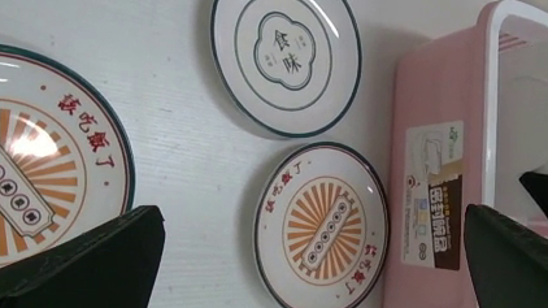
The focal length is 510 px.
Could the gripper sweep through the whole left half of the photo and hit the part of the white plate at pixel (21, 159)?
yes

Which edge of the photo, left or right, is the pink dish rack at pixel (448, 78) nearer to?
right

